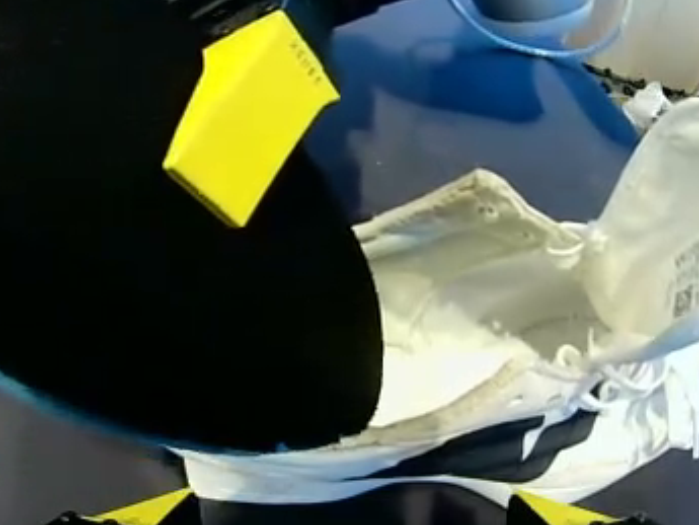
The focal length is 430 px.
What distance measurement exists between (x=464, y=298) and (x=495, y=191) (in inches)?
2.71

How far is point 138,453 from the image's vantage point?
177 mm

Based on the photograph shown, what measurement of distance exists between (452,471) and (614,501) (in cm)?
12.4

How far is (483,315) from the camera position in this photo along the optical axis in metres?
0.19

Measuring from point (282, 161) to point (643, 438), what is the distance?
0.595 feet

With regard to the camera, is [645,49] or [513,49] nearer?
[513,49]

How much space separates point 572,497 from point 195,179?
8.05 inches

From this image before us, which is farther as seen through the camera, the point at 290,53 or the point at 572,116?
the point at 572,116

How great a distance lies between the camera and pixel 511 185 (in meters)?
0.30

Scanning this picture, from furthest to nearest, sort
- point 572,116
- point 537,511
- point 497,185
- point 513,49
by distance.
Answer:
point 513,49
point 572,116
point 497,185
point 537,511

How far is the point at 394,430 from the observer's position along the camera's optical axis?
4.20 inches

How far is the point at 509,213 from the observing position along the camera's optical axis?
0.404 ft

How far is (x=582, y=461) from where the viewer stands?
0.14 metres

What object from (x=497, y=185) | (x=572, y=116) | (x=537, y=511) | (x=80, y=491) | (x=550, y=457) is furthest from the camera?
(x=572, y=116)

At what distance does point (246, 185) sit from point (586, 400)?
112mm

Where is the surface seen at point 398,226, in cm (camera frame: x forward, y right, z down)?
(13.8, 1.6, -1.2)

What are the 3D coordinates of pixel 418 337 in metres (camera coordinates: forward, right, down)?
(0.185, 0.030, 0.033)

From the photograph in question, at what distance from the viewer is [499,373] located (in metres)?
0.10

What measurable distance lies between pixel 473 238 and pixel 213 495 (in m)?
0.15

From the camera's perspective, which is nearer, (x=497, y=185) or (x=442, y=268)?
(x=497, y=185)

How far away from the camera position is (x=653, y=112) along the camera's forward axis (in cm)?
179.0

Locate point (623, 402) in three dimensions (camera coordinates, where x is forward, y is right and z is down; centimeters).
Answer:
(14.2, 11.2, 5.2)

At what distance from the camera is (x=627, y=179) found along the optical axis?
11.2 cm
